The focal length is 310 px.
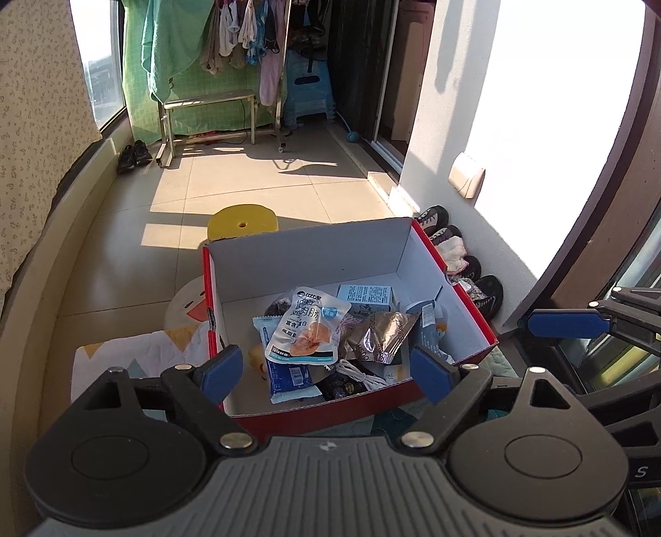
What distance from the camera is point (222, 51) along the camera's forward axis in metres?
1.202

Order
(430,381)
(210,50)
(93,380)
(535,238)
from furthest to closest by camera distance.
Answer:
(210,50) → (535,238) → (93,380) → (430,381)

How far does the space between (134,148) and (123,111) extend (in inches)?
16.51

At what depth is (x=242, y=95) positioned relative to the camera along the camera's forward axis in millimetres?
1476

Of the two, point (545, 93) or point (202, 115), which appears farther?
point (202, 115)

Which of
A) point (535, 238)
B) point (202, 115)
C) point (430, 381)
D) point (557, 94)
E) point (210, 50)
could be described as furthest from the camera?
point (202, 115)

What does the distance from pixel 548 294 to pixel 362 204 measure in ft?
2.845

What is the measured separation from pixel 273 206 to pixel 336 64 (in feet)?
4.225

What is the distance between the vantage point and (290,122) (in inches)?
73.19

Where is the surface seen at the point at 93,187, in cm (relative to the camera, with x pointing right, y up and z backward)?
(-113.4, 42.7, -114.4)

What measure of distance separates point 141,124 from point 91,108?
33.26 inches

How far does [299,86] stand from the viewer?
67.21 inches

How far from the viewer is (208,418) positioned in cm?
6.6

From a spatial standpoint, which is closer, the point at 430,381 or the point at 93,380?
the point at 430,381

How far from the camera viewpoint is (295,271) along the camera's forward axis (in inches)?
16.41

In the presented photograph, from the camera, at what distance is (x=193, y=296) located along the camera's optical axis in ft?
2.248

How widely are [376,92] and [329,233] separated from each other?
1503 mm

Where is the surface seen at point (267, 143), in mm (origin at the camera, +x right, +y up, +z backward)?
(-352, 783, -1712)

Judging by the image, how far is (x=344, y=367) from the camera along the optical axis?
31.6 cm

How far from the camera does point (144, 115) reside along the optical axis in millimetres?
1513

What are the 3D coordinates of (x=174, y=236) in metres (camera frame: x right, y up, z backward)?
(-0.588, 0.151, -1.095)

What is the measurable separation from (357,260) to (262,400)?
0.751 feet

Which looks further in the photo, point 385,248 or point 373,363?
point 385,248
